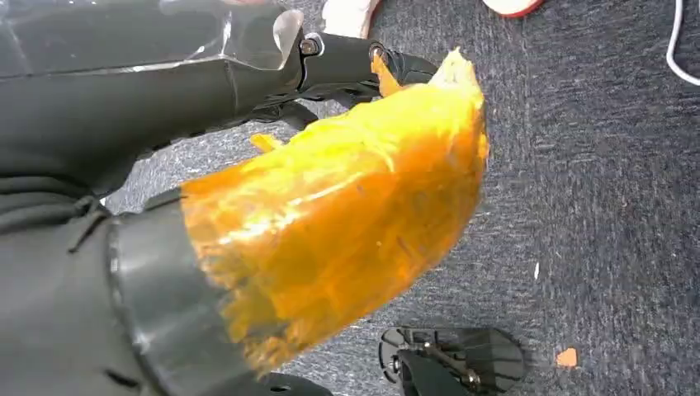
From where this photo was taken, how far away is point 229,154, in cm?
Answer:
Approximately 84.4 centimetres.
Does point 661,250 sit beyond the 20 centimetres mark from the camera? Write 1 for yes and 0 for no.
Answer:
1
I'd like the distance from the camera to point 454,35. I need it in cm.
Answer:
Approximately 60.5 centimetres.
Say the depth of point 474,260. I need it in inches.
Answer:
Approximately 21.1 inches.
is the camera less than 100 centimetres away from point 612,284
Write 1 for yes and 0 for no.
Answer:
1
